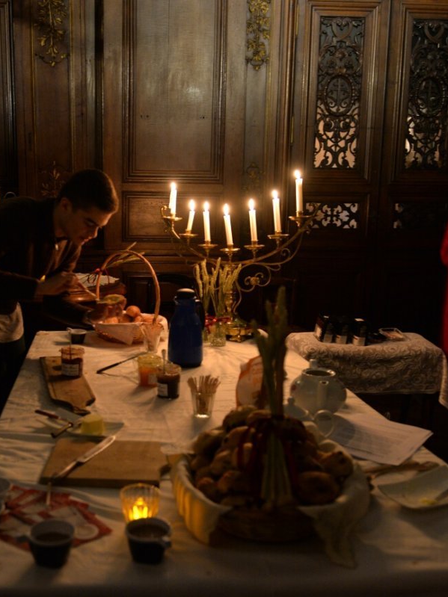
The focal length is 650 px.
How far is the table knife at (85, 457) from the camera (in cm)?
153.8
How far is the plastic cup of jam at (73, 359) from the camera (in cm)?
221.5
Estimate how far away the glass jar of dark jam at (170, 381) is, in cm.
202.0
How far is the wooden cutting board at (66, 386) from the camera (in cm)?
204.7
